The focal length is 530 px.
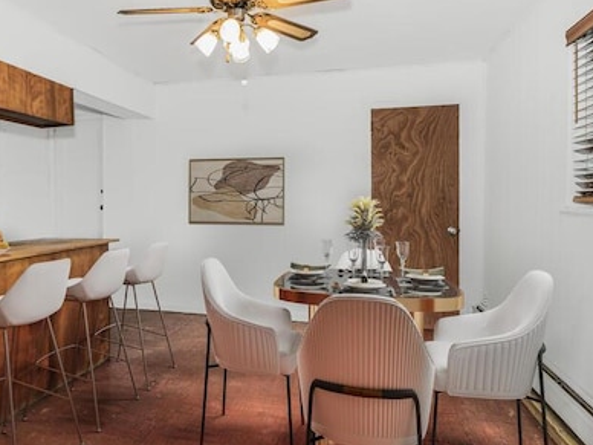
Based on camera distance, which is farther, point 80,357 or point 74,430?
point 80,357

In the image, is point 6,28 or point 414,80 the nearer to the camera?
point 6,28

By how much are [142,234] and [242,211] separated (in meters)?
1.21

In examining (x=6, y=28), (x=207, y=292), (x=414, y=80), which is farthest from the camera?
(x=414, y=80)

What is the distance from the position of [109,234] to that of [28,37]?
2.82 meters

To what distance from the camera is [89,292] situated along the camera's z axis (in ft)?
9.71

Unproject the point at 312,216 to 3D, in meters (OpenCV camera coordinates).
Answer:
(0.15, -0.07, 5.47)

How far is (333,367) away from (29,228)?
482cm

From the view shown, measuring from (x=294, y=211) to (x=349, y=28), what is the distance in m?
2.02

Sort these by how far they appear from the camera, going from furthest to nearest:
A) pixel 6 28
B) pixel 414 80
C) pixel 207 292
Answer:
pixel 414 80
pixel 6 28
pixel 207 292

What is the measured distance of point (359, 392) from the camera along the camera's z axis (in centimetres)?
185

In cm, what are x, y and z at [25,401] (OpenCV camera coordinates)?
(-163, 107, 301)

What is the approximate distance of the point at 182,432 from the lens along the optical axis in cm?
287

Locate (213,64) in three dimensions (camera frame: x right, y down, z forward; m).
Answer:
(-0.82, -1.55, 5.04)

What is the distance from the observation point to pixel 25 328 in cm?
300

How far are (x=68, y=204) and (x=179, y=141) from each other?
5.20ft

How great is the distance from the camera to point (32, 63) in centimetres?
360

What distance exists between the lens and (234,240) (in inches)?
221

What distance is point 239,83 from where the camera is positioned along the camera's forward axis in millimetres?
5559

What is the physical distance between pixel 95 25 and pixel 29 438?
2.87 m

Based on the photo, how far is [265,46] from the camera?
2977mm

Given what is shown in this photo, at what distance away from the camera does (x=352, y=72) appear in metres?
5.36

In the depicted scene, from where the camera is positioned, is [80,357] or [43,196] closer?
[80,357]
